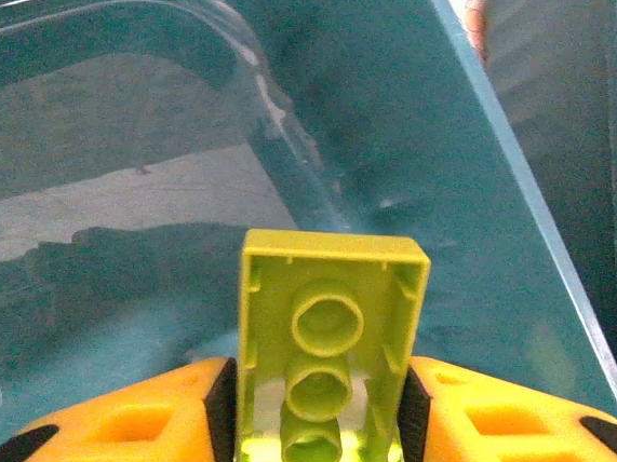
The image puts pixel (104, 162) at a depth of twelve centimetres.
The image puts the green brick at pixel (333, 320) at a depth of eight centimetres.
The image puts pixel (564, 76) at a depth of fourteen centimetres.
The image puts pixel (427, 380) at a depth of eight centimetres.
